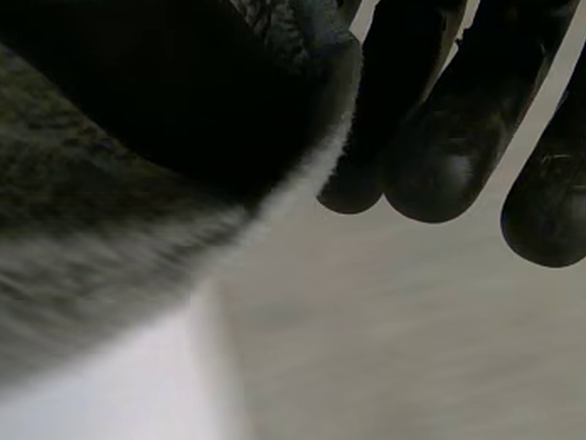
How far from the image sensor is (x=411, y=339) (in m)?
0.563

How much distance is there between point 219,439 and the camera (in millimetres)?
554

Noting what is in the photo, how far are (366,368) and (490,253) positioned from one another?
14.7cm

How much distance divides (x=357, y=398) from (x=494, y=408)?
11.9cm

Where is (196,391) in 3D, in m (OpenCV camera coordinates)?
(-0.079, 0.142, 0.547)

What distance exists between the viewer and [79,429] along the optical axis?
1.356ft

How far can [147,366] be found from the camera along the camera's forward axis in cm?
49.8

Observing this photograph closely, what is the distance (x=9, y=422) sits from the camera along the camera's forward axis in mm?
366

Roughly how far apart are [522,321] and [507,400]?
6.7 cm

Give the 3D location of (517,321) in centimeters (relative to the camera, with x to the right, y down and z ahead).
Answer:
(18.5, 8.3, 53.0)

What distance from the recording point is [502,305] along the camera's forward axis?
1.760ft

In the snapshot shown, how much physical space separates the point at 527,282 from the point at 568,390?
9.2 cm

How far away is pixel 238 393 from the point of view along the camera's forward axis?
0.612 metres

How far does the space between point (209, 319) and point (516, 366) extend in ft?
0.898

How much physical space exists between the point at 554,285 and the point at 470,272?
0.227 feet

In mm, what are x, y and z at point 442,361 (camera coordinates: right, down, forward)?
(127, 120, 551)

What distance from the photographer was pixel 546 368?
51.7 cm

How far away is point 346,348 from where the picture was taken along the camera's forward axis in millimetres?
585
